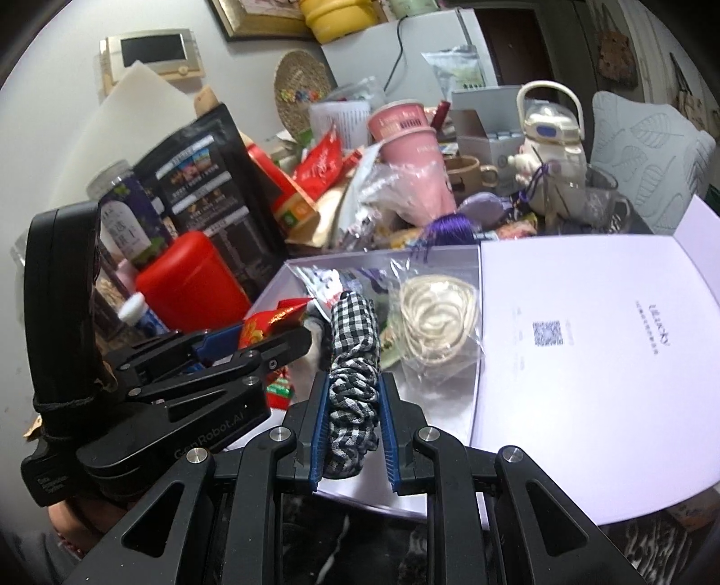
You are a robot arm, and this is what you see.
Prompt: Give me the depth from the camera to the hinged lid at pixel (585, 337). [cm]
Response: 12.1 cm

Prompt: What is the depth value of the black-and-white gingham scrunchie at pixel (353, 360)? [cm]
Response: 11.8 cm

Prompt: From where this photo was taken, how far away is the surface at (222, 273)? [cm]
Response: 26.3 cm

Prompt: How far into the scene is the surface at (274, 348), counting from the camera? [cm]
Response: 14.4 cm

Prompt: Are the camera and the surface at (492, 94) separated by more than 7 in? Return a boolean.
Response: True

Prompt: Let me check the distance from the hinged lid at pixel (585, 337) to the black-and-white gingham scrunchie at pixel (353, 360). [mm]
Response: 137 mm

